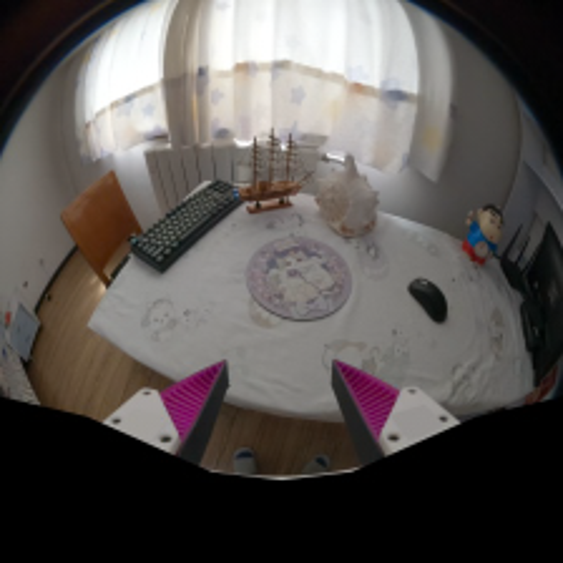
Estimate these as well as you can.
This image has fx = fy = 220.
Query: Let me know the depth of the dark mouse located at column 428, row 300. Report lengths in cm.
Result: Approximately 41.1 centimeters.
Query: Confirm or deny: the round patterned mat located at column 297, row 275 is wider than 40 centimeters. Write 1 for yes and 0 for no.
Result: 0
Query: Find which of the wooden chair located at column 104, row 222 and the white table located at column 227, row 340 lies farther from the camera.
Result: The more distant is the wooden chair.
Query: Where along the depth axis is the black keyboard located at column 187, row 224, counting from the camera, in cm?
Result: The depth is 49.2 centimeters.
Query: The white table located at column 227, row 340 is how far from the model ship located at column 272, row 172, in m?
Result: That's roughly 0.417 meters.
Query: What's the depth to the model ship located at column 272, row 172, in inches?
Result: It's about 20.3 inches away.
